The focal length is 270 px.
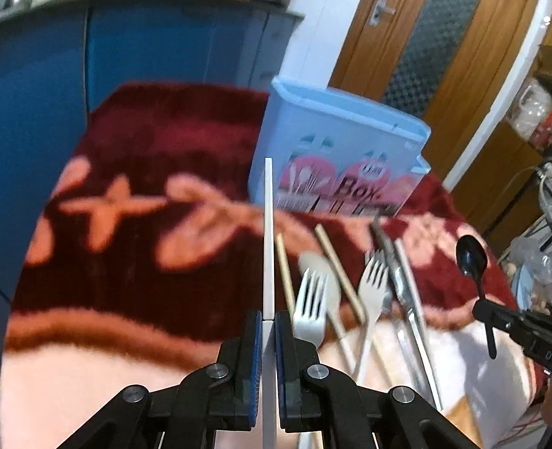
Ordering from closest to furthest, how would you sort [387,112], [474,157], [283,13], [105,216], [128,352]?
[128,352]
[105,216]
[387,112]
[283,13]
[474,157]

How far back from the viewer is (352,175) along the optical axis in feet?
0.811

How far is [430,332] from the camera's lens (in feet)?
0.666

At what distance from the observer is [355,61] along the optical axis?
1254 millimetres

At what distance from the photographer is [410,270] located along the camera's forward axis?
0.251 metres

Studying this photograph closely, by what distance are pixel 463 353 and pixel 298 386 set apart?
22.4cm

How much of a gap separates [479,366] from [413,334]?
10.0 cm

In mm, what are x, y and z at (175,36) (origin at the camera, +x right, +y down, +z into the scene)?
(-267, -520, 582)

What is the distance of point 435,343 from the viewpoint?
0.644 feet

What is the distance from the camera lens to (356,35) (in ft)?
3.787

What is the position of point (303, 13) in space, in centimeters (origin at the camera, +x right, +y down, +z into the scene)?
(15.5, -116.7, 117.3)

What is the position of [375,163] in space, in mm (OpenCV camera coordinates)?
(93, -59, 241)

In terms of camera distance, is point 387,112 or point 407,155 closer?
point 407,155

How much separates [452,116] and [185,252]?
1.577m

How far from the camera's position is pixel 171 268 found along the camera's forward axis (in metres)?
0.184

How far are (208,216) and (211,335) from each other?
10.3 cm

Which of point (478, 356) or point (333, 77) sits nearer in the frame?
point (478, 356)

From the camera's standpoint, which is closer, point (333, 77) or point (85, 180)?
point (85, 180)

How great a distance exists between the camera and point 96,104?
0.475 meters

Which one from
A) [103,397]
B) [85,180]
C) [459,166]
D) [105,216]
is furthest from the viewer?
[459,166]

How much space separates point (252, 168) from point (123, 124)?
18.9 centimetres

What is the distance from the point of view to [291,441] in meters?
0.123

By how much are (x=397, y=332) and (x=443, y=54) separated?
1.515 metres
